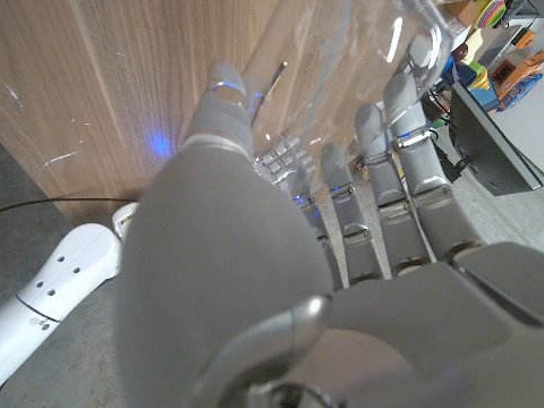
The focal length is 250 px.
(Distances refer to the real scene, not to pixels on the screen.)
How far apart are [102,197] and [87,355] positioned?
1.717 feet

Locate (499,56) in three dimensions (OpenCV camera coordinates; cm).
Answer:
(137.3, -82.0, 141.7)

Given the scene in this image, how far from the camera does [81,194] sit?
1.343ft

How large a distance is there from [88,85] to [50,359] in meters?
0.732

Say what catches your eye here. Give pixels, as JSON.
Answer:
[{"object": "see-through bottle", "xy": [320, 68]}]

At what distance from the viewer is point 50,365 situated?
697 millimetres

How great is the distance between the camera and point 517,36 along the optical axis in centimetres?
139.7

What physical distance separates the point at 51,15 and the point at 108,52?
0.156ft

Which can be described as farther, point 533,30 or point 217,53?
point 533,30

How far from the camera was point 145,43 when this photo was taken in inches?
12.06

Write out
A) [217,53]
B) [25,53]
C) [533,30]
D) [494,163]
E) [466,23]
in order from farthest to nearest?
[533,30] > [494,163] > [466,23] > [217,53] > [25,53]

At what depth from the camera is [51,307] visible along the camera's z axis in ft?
1.069

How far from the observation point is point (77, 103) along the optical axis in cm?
31.6

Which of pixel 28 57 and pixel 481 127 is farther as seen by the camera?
pixel 481 127

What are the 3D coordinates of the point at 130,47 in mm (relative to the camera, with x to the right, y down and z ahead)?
(-152, -157, 302)

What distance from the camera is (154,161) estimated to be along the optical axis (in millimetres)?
435

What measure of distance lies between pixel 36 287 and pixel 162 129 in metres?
0.236

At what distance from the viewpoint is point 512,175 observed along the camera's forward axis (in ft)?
2.276
